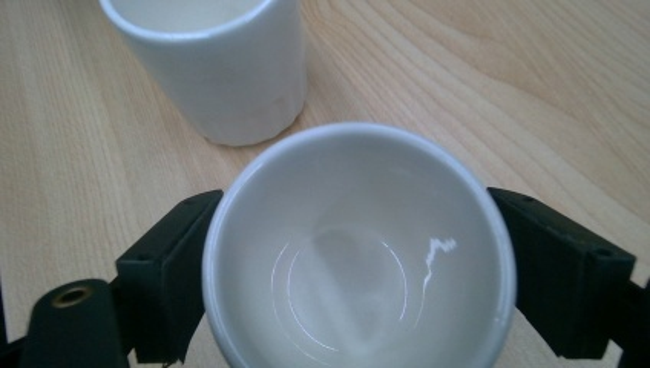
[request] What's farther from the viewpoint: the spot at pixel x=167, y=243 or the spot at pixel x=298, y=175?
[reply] That would be the spot at pixel x=298, y=175.
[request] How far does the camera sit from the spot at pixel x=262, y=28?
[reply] 3.9 in from the camera.
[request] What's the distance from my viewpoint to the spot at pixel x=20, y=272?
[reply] I'd estimate 5.4 in.
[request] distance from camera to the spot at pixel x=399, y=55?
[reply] Estimated at 6.9 in.
